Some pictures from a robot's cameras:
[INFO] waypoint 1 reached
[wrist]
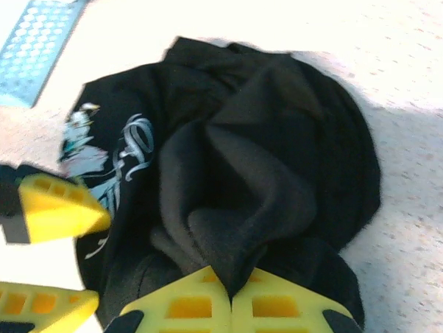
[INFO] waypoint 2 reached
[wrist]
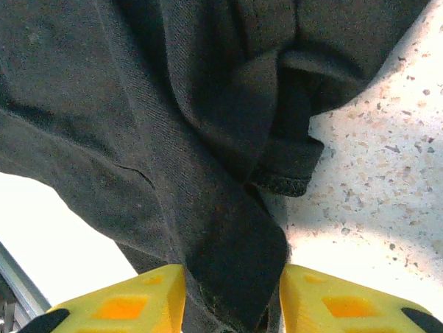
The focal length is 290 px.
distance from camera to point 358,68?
About 10 cm.
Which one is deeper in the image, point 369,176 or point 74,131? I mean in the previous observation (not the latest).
Point 74,131.
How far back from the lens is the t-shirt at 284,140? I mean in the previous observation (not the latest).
About 22 cm.
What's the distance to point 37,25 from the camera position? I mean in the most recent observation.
About 19 cm.
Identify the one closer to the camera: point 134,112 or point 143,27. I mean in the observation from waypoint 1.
Point 134,112.
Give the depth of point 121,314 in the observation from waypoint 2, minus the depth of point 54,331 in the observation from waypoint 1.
-7 cm.
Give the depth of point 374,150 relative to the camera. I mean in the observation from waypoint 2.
About 11 cm.
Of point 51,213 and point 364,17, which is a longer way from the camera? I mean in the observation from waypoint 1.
Point 364,17.
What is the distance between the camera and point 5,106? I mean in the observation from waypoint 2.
About 22 cm.
